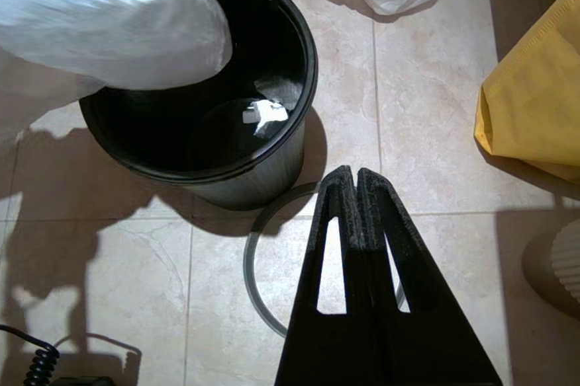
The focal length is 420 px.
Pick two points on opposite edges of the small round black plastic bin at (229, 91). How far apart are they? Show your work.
Physical span: about 24.2 cm
Endpoints: (155, 178), (298, 11)
Span in pixels = sqrt((298 - 155)^2 + (178 - 11)^2) = 220 px
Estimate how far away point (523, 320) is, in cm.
63.8
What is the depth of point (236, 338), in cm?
63.8
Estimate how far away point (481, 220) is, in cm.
67.3
